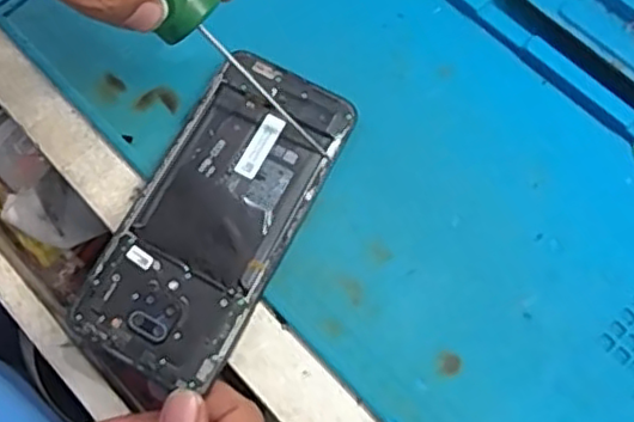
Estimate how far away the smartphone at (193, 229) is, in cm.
36.0
